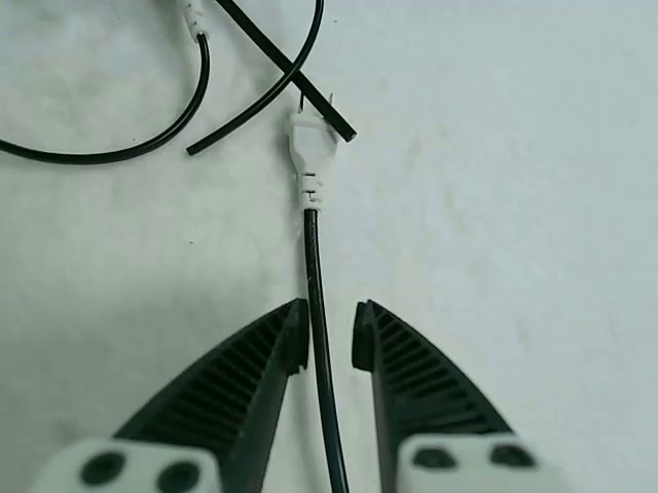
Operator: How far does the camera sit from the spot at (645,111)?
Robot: 9.9 inches.
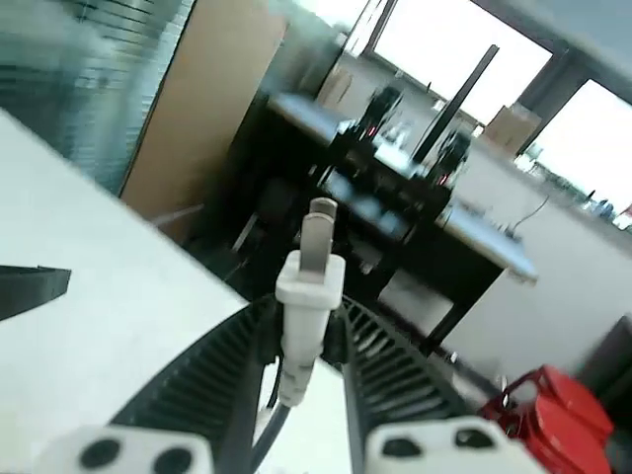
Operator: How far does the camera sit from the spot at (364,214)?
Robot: 53.1 inches.
